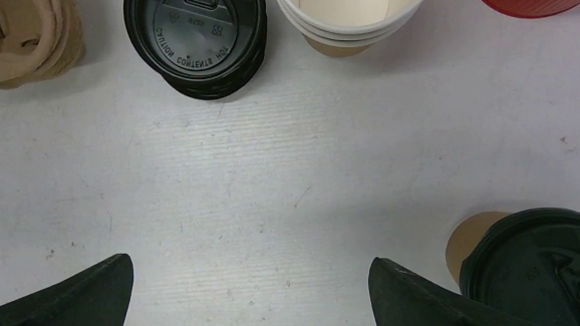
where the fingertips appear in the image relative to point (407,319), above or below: above
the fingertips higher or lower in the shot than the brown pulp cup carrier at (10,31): lower
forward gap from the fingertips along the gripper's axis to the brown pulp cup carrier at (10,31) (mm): 238
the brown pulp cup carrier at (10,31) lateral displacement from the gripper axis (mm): left by 198
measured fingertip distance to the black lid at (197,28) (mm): 193
